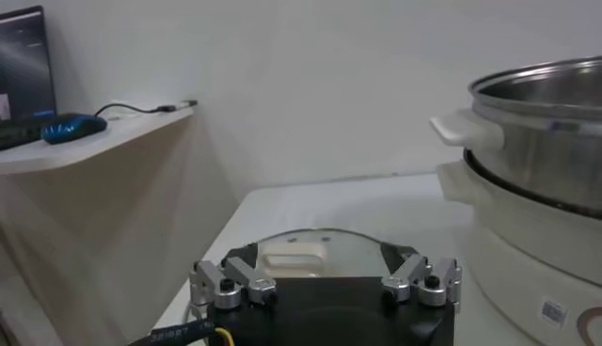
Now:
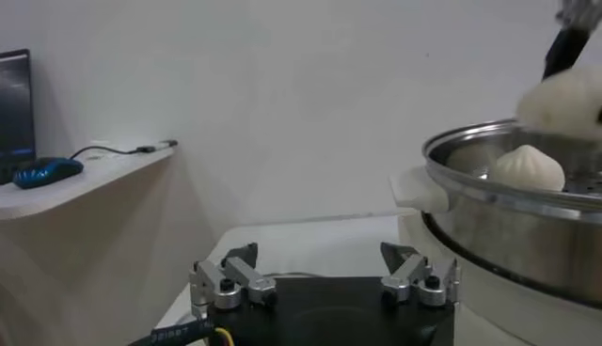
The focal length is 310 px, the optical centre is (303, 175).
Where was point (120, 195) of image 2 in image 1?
[142, 157]
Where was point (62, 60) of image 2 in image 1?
[76, 17]
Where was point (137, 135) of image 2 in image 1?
[156, 94]
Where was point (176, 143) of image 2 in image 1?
[196, 103]
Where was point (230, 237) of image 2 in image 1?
[253, 197]
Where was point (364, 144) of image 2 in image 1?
[391, 99]
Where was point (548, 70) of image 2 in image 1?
out of view
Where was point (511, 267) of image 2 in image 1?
[579, 201]
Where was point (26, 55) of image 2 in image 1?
[40, 12]
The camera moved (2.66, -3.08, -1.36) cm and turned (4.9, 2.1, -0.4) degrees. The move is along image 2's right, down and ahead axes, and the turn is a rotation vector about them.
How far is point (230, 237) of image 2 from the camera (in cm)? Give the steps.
Same point in image 1: (253, 197)
Lens distortion: small
With the camera's turn undone = (253, 197) rotated by (-4.9, -2.1, 0.4) degrees = (240, 224)
Shift in y = 224 - 237 = -13 px
Pixels from centre = 224 - 175 = 49 px
Depth = (focal length * move down - pixels from centre * move ahead) / shift = (310 * (-3.08) - 49 * (-1.36)) / (-13) = (-954.8 - (-66.64)) / (-13) = -888.16 / (-13) = 68.3 cm
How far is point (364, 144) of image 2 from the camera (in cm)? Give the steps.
Same point in image 1: (391, 99)
Lens distortion: small
With the camera's turn undone = (391, 99) rotated by (-4.9, -2.1, 0.4) degrees = (378, 128)
Shift in y = 128 - 144 = -16 px
Pixels from centre = 128 - 175 = -47 px
Depth = (focal length * move down - pixels from centre * move ahead) / shift = (310 * (-3.08) - (-47) * (-1.36)) / (-16) = (-954.8 - 63.92) / (-16) = -1018.72 / (-16) = 63.7 cm
